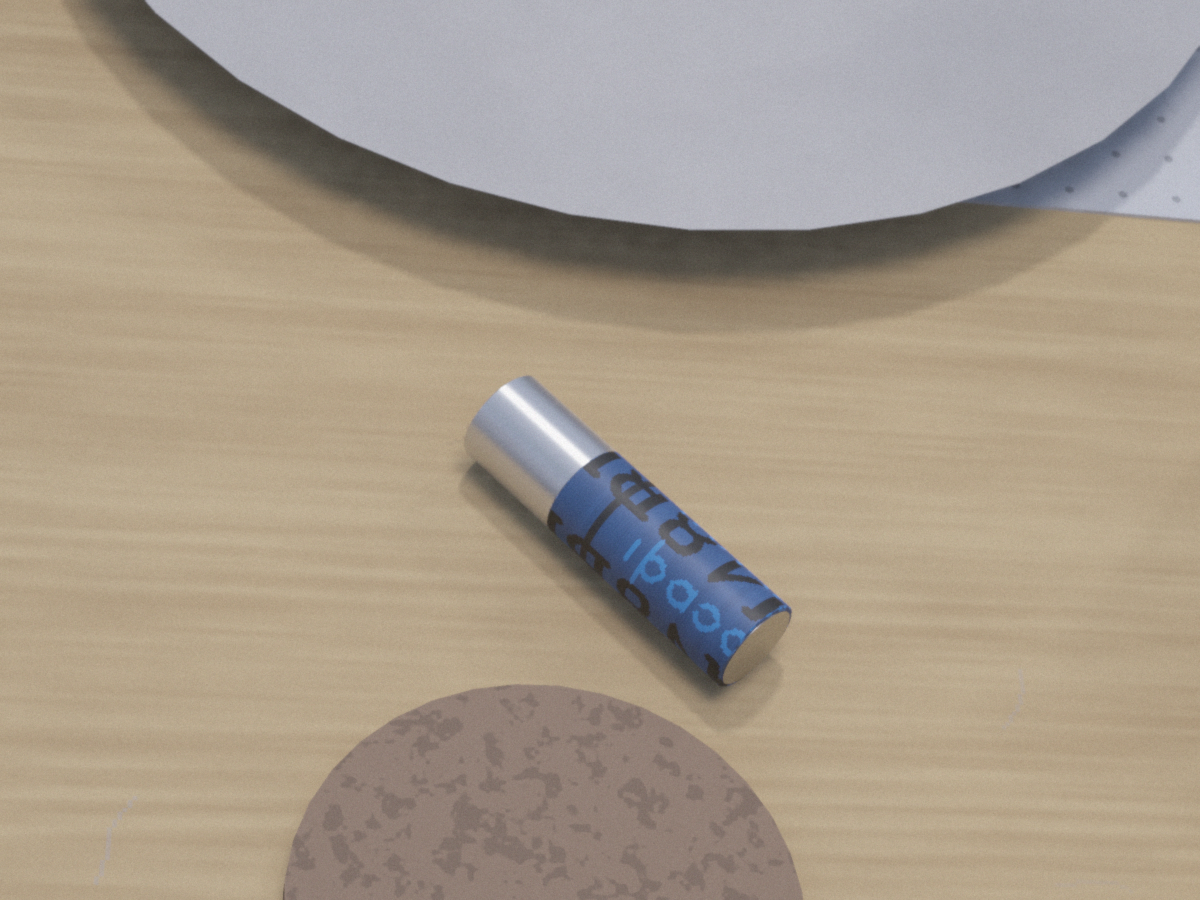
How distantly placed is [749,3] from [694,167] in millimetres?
61

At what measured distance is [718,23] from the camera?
1.971 ft

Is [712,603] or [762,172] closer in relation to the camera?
[712,603]

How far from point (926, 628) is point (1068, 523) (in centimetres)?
3.9

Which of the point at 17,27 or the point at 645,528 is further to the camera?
the point at 17,27

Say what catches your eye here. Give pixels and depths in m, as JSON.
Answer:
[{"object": "battery", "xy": [627, 530], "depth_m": 0.502}]

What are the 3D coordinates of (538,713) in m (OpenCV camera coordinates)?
(-0.010, 0.045, 0.492)

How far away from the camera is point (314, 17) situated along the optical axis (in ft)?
1.880

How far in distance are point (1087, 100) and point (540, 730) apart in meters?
0.185

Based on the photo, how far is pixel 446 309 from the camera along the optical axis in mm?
549

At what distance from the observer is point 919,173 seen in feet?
1.852

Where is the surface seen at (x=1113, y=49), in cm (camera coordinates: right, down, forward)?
(10.5, -8.2, 59.6)

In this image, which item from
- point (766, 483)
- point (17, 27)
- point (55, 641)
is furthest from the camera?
point (17, 27)

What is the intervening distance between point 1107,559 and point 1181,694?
0.100 ft

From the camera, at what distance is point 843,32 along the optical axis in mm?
604

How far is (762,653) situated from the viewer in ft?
1.659

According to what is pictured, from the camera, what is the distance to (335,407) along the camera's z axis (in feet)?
1.742

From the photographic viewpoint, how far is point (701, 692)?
505 millimetres
